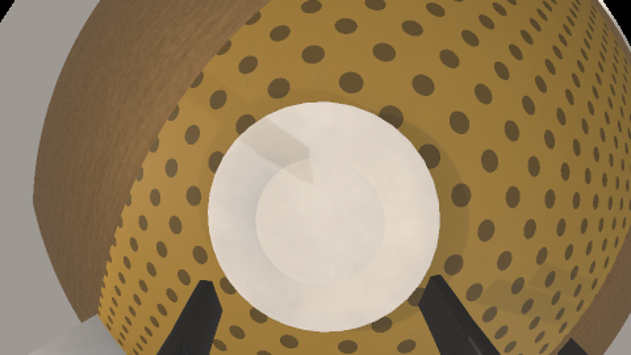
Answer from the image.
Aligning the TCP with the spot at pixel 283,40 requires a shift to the left.
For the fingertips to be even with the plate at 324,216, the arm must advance 76 mm.
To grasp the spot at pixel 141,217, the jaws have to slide left.
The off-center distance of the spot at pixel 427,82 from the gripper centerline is 85 mm to the right.
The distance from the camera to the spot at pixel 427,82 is 135 mm.
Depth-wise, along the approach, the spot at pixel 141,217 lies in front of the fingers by 116 mm.
